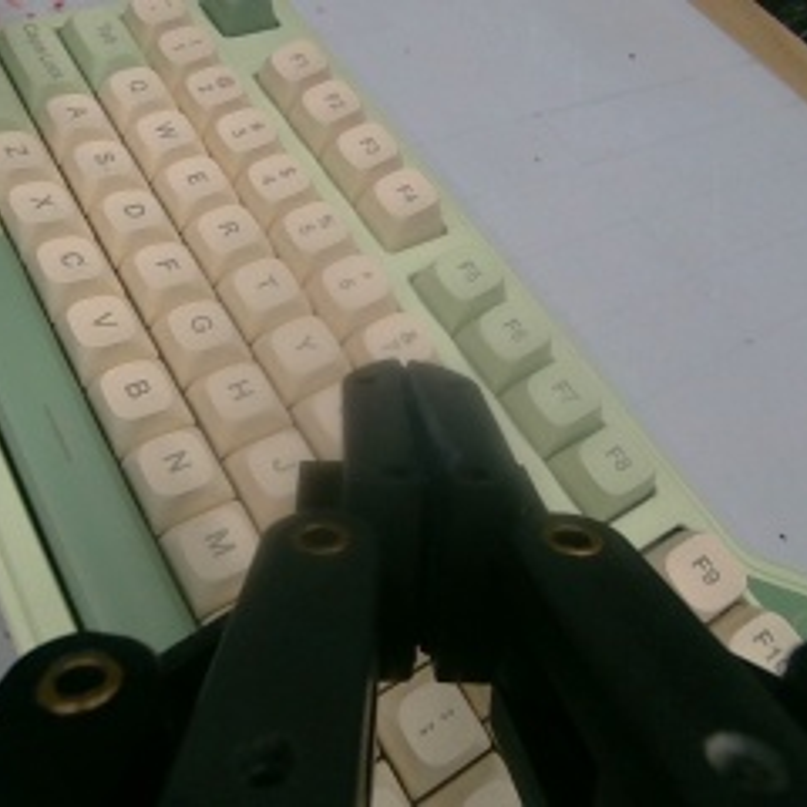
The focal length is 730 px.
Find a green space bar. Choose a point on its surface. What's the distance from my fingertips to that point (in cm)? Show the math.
Where the fingertips would meet: pixel (402, 445), depth ~ 11.2 cm
Green space bar: pixel (116, 580), depth ~ 13.3 cm
Ahead = object depth - fingertip depth = 13.3 - 11.2 = 2.1 cm
Right of the fingertips ~ -5.0 cm
Down from the fingertips ~ 2.6 cm
Total distance = sqrt(ahead**2 + right**2 + down**2) = sqrt(2.1**2 + (-5.0)**2 + 2.6**2) = 6.0 cm
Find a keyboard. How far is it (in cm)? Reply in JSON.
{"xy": [166, 230], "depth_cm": 17.8}
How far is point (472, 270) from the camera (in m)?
0.180
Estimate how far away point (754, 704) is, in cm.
5.3
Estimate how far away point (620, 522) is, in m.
0.162
